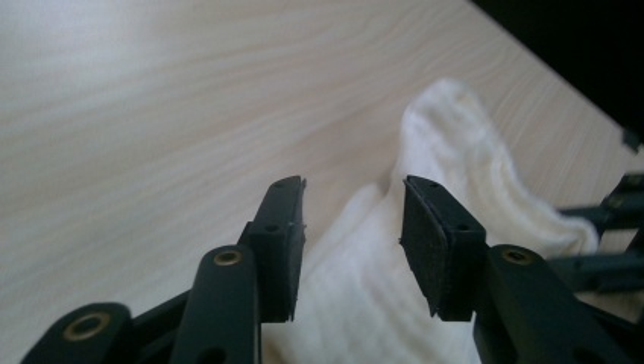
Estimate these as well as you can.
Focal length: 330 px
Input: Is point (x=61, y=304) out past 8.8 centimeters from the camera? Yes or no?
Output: Yes
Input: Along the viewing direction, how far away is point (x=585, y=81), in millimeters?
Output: Approx. 453 millimeters
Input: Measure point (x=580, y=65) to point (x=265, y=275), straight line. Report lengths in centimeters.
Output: Approx. 56.3 centimeters
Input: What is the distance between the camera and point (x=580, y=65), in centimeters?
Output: Approx. 45.4 centimeters
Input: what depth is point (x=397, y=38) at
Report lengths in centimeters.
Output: Approx. 32.2 centimeters
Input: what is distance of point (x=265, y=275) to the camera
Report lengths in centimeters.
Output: Approx. 7.3 centimeters
